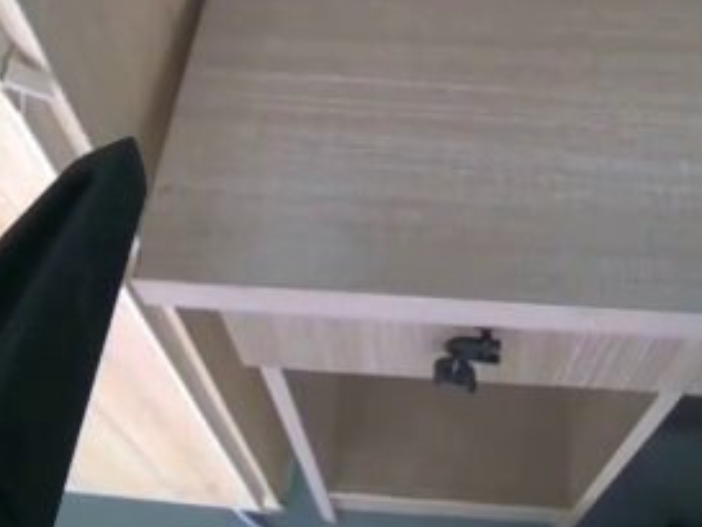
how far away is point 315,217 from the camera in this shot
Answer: 42.2 centimeters
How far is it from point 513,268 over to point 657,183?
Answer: 9.2 centimeters
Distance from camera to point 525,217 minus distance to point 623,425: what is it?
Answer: -27.7 centimeters
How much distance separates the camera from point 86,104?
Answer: 38.8 centimeters
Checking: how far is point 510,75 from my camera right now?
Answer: 46.2 centimeters
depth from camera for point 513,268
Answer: 40.4 centimeters
